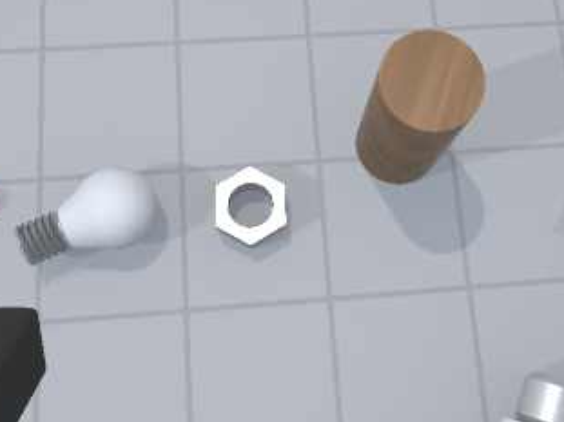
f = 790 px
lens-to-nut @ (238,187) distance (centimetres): 22.4
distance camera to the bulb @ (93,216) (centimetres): 21.0
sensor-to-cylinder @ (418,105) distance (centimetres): 17.8
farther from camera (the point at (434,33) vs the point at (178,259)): point at (178,259)
